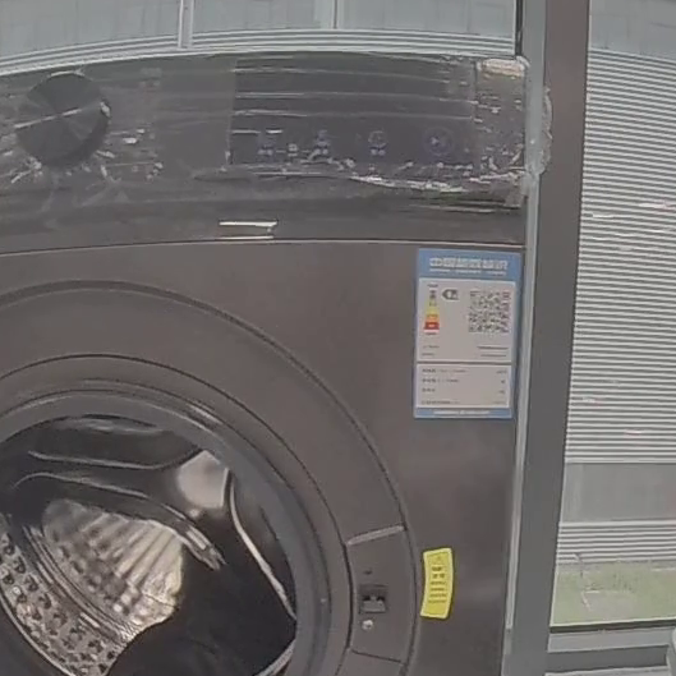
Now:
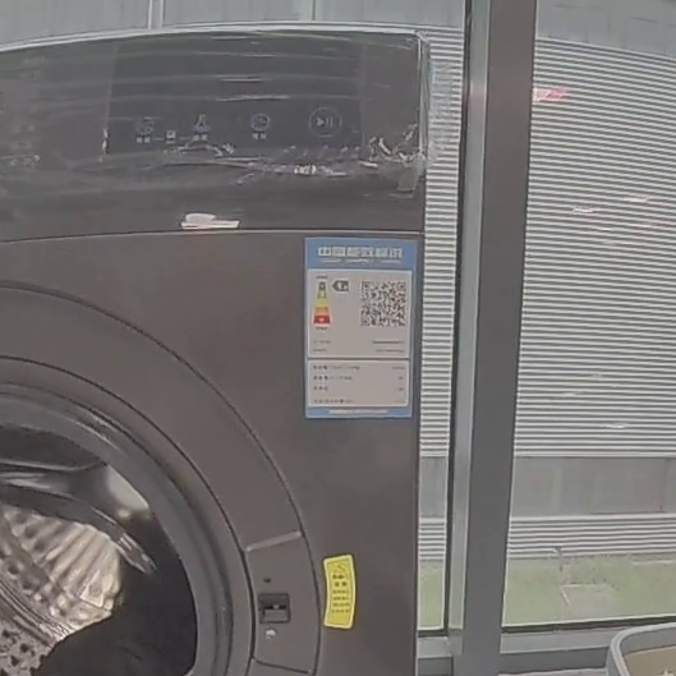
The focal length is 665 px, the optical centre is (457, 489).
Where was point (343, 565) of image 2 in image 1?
[442, 558]
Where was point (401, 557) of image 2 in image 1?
[497, 551]
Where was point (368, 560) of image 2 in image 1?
[465, 553]
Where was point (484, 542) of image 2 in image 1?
[536, 543]
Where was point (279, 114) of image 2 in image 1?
[394, 132]
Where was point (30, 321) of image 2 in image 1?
[144, 322]
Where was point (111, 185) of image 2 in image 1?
[232, 194]
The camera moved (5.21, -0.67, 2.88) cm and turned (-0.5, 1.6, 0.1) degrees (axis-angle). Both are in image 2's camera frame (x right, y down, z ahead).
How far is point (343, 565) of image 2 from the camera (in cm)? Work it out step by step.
Same point in image 1: (442, 558)
Lens distortion: small
Corrected for the turn = (442, 558) rotated by (0.5, -1.6, -0.1) degrees = (424, 552)
Shift in x = 424 - 343 = 81 px
Pixels from centre = 424 - 457 = -33 px
Depth = (focal length * move right - pixels from centre * move ahead) / shift = (665 * 5.21 - (-33) * 2.88) / 81 = (3464.65 - (-95.04)) / 81 = 3559.69 / 81 = 43.9 cm
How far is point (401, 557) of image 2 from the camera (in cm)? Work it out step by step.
Same point in image 1: (497, 551)
Lens distortion: small
Corrected for the turn = (497, 551) rotated by (0.5, -1.6, -0.1) degrees = (478, 545)
Shift in x = 478 - 401 = 77 px
Pixels from centre = 478 - 457 = 21 px
Depth = (focal length * move right - pixels from centre * move ahead) / shift = (665 * 5.21 - 21 * 2.88) / 77 = (3464.65 - 60.48) / 77 = 3404.17 / 77 = 44.2 cm
